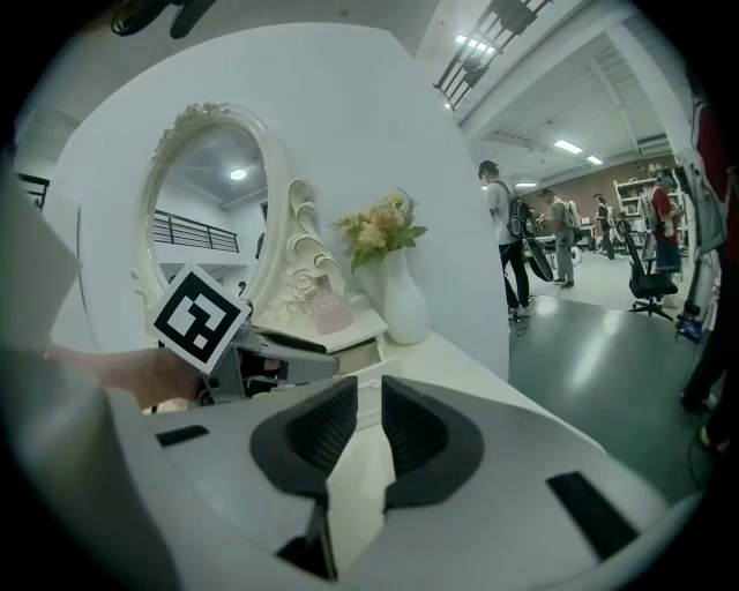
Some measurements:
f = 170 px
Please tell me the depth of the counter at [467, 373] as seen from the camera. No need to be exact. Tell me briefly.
It's 226 mm away.
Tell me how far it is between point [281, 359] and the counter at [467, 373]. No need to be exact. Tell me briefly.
About 247 mm, straight-line.
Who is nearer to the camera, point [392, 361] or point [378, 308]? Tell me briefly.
Pretty sure it's point [392, 361].
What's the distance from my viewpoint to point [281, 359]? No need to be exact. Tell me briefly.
Around 149 mm.
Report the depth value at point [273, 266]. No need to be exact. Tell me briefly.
Around 340 mm.
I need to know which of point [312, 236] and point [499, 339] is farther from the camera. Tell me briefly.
Probably point [499, 339].
